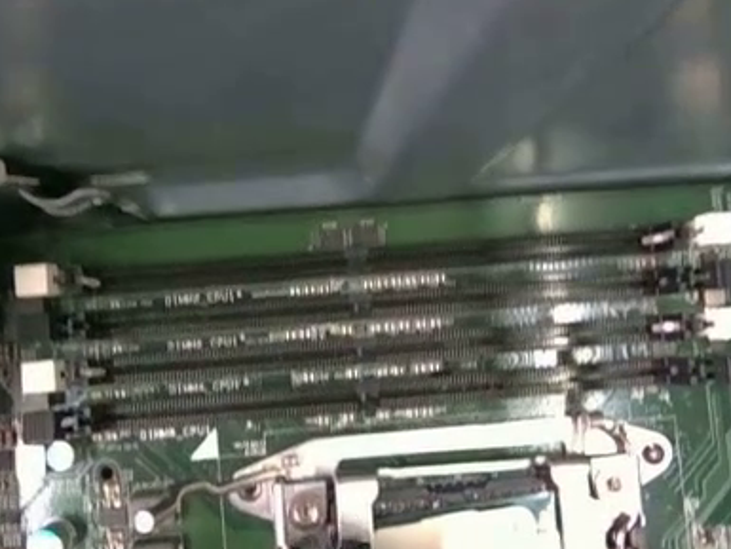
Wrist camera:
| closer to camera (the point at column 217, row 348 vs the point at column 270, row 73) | the point at column 270, row 73 |
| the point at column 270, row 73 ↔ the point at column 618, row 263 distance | 11 cm |
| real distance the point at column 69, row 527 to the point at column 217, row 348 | 5 cm |
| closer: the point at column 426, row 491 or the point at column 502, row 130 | the point at column 502, row 130 |
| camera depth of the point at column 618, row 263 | 18 cm |
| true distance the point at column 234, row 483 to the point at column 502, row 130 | 10 cm |
